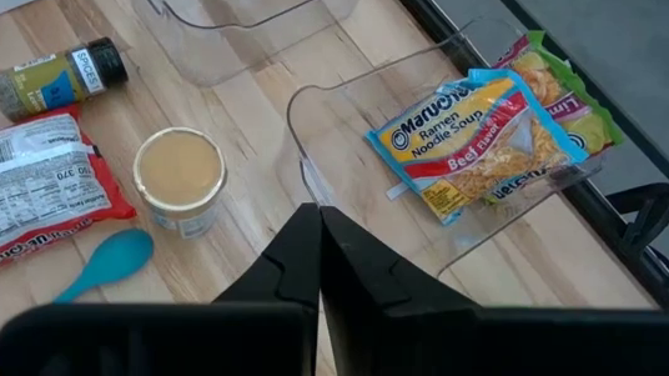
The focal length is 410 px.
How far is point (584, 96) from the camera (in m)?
0.338
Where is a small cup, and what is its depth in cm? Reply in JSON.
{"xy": [189, 217], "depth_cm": 27.3}
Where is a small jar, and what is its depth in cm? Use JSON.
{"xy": [59, 80], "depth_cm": 34.3}
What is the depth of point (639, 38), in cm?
200.1
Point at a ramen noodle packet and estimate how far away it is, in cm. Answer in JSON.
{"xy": [477, 136], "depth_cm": 34.8}
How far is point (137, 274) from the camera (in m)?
0.336
